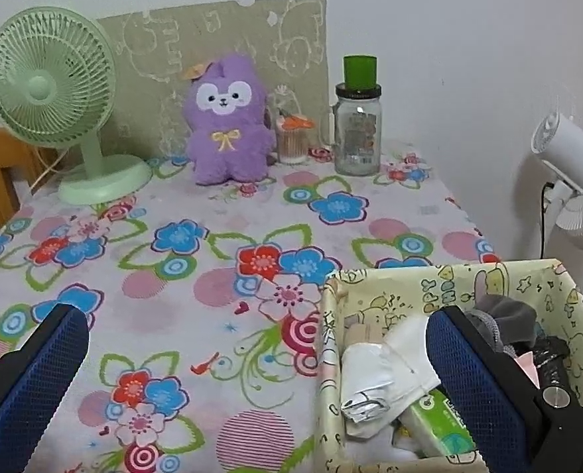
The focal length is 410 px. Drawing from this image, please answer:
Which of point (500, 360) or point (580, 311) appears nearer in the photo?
point (500, 360)

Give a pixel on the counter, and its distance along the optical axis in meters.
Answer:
(194,289), 0.429 meters

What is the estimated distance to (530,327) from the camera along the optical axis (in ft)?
0.79

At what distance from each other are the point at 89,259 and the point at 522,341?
1.564 ft

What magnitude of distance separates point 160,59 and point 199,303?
48.0 centimetres

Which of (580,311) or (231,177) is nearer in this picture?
(580,311)

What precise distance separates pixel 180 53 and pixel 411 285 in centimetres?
58.8

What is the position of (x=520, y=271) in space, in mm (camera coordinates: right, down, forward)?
(178, 31, 281)

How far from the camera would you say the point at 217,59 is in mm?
667

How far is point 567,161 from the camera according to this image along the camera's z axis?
2.042ft

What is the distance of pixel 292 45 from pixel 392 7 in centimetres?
19.9

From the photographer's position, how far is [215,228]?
1.745ft

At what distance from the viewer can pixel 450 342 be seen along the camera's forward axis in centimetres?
10.1

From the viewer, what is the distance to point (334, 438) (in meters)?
0.18

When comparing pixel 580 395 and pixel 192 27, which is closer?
pixel 580 395

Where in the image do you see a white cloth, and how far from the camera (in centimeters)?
(370, 368), 23.7 centimeters

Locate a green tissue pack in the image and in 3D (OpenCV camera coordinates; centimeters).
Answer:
[442,421], at (9.5, 11.7, 22.5)

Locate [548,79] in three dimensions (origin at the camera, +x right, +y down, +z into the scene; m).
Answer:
(0.563, -0.315, 0.705)

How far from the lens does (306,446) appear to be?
0.27 m

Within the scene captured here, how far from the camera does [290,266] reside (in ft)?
1.50
